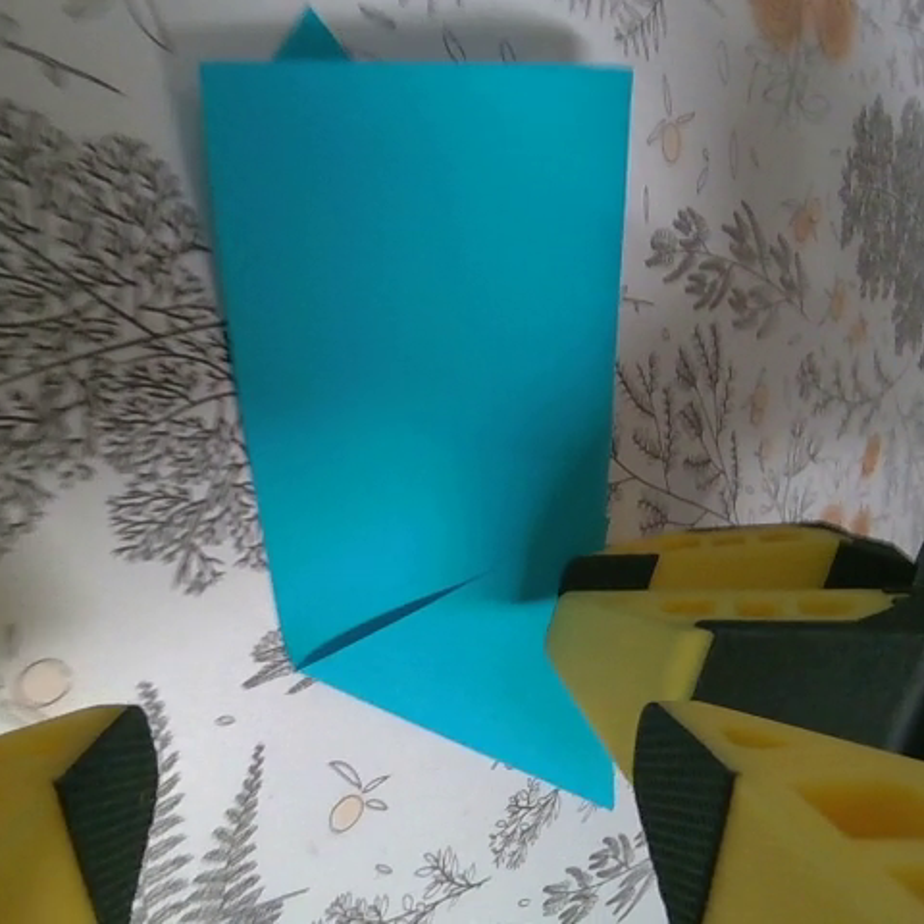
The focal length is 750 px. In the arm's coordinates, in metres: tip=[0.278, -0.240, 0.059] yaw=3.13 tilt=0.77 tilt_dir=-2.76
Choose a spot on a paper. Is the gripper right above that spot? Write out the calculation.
Paper: at (418, 216)
Spot straight below the gripper: (216, 634)
Error right in the picture ≈ 0.043 m
Error up in the picture ≈ 0.070 m
Picture right, in the arm's axes = (cos(yaw), sin(yaw)) = (cos(3.13), sin(3.13)) = (-1.000, 0.012)
Picture up, in the arm's axes = (-sin(yaw), cos(yaw)) = (-0.012, -1.000)
Move = error right × picture right + error up × picture up = 0.043 × (-1.000, 0.012) + 0.070 × (-0.012, -1.000) = (-0.044, -0.069) m
Goal = tip + move = (0.278, -0.240) + (-0.044, -0.069) = (0.234, -0.309) m
Distance to move = √((-0.044)² + (-0.069)²) = 0.082 m
Lined up (within 0.02 m)? 0.082 ≥ 0.02, so no
